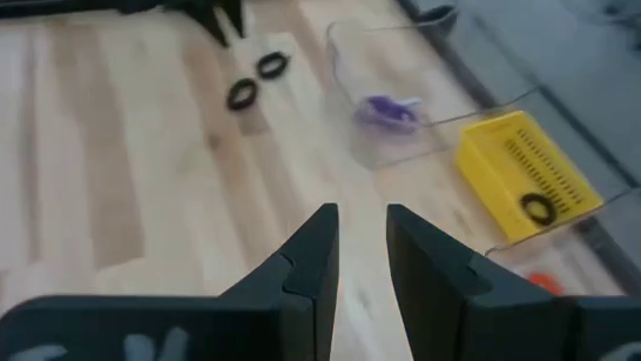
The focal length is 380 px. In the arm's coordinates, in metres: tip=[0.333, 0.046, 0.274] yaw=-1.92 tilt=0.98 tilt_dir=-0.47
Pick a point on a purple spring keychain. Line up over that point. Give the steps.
Purple spring keychain: at (384, 112)
Going straight down, the gripper lands at: (284, 353)
Offset right in the picture ≈ 0.116 m
Offset up in the picture ≈ 0.292 m
Picture right, in the arm's axes = (cos(yaw), sin(yaw)) = (cos(-1.92), sin(-1.92)) = (-0.342, -0.940)
Picture up, in the arm's axes = (-sin(yaw), cos(yaw)) = (0.940, -0.342)
Move = offset right * picture right + offset up * picture up = 0.116 * (-0.342, -0.940) + 0.292 * (0.940, -0.342) = (0.235, -0.209) m
Target = tip + move = (0.333, 0.046) + (0.235, -0.209) = (0.568, -0.163) m
Distance to move = sqrt(0.235^2 + (-0.209)^2) = 0.314 m
Lined up before the move (within 0.02 m)? 0.314 >= 0.02, so no
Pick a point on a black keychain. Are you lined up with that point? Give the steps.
Black keychain: at (237, 104)
Going straight down, the gripper lands at: (284, 353)
Offset right in the picture ≈ -0.080 m
Offset up in the picture ≈ 0.289 m
Picture right, in the arm's axes = (cos(yaw), sin(yaw)) = (cos(-1.92), sin(-1.92)) = (-0.342, -0.940)
Picture up, in the arm's axes = (-sin(yaw), cos(yaw)) = (0.940, -0.342)
Move = offset right * picture right + offset up * picture up = -0.080 * (-0.342, -0.940) + 0.289 * (0.940, -0.342) = (0.299, -0.024) m
Target = tip + move = (0.333, 0.046) + (0.299, -0.024) = (0.632, 0.022) m
Distance to move = sqrt(0.299^2 + (-0.024)^2) = 0.300 m
Lined up (within 0.02 m)? 0.300 >= 0.02, so no
